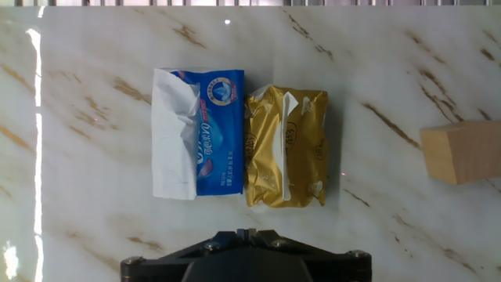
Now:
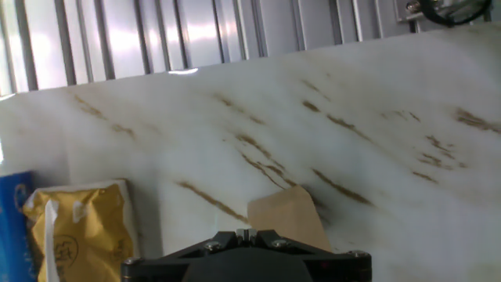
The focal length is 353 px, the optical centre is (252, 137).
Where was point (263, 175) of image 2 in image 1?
[437, 107]
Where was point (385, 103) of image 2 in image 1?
out of view
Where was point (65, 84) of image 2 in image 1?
[281, 4]
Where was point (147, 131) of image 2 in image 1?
[344, 55]
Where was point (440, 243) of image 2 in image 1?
out of view
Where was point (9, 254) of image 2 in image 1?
[236, 134]
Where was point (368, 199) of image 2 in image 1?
out of view
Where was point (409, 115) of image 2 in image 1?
out of view
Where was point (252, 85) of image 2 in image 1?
[440, 28]
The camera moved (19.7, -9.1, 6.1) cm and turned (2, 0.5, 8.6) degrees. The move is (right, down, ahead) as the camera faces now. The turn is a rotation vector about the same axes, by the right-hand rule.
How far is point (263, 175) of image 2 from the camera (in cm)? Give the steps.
Match in image 1: (437, 107)
Lens distortion: small
Corrected for the turn = (437, 107) rotated by (-2, -0.5, -8.6) degrees = (427, 93)
Shift in x = 427 − 263 = 164 px
Pixels from centre = 427 − 252 = 175 px
Depth = (focal length × move right − pixels from centre × move ahead) ÷ shift = (353 × 19.7 − 175 × 6.1) ÷ 164 = (6954.1 − 1067.5) ÷ 164 = 5886.6 ÷ 164 = 35.9 cm
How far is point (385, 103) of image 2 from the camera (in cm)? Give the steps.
Match in image 1: out of view, so can't triangulate
Estimated depth ≈ 36.7 cm
